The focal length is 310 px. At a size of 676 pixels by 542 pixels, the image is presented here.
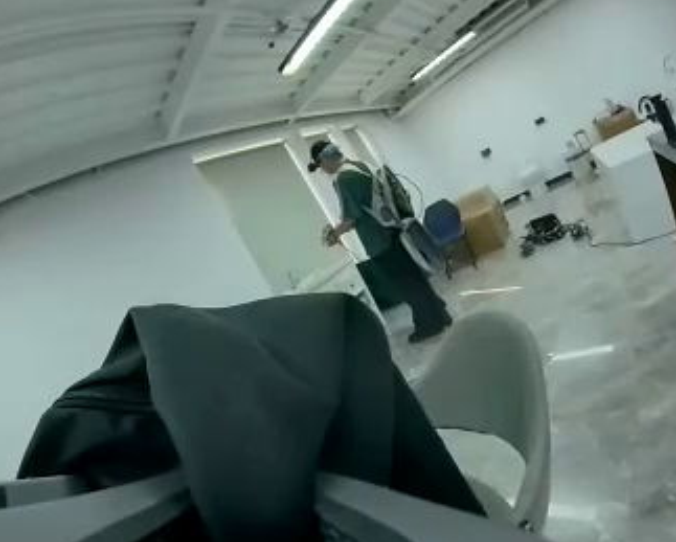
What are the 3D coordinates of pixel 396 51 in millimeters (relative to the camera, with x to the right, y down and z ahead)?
(936, -3036, 4145)

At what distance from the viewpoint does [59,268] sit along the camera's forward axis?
184.4 centimetres

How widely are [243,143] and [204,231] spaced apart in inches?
53.13

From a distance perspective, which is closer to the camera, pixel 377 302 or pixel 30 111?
pixel 30 111

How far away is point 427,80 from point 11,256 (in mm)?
5934

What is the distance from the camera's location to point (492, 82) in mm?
4591

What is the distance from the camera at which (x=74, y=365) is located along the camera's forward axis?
171.9 centimetres

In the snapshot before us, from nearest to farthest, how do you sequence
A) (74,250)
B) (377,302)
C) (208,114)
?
(74,250) < (208,114) < (377,302)

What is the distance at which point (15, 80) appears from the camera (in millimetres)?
1135

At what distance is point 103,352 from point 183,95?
7.149ft

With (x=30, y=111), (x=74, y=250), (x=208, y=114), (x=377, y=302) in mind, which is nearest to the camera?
(x=30, y=111)

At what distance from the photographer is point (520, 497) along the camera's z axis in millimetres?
347

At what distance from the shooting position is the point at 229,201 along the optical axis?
127.19 inches

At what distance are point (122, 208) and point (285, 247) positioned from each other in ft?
5.810

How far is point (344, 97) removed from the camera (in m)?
4.696

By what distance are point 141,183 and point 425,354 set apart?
2.815 m

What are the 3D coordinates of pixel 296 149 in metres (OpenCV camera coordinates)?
(-0.503, -1.611, 4.110)

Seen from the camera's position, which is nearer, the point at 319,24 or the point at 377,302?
the point at 319,24

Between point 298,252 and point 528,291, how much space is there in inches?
91.22

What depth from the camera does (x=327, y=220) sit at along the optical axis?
163.14 inches

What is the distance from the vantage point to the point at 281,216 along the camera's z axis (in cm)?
365.0

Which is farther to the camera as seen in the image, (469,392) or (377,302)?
(377,302)

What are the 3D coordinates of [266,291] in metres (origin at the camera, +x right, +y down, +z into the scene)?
(-0.691, 0.200, 3.053)
